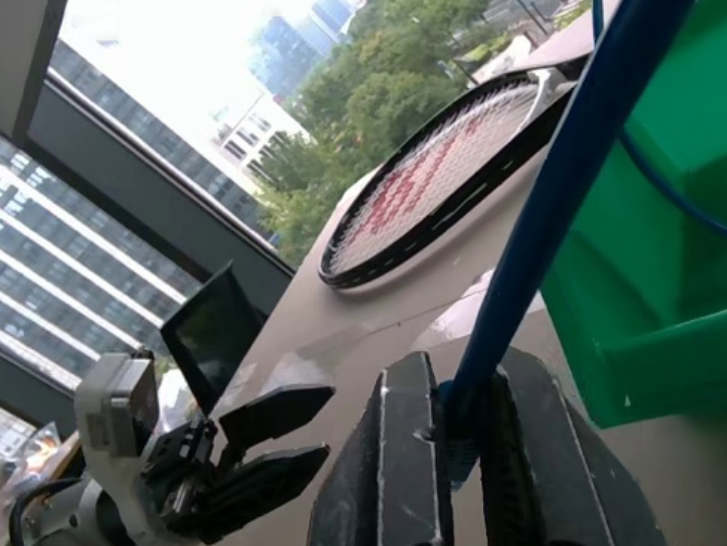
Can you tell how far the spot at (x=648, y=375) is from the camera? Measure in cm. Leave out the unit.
18

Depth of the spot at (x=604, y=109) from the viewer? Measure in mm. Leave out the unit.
59

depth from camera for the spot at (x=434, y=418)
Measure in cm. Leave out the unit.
7

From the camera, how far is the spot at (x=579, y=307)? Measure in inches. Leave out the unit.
8

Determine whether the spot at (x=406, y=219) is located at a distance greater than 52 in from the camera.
no

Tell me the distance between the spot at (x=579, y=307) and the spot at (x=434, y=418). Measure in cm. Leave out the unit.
13

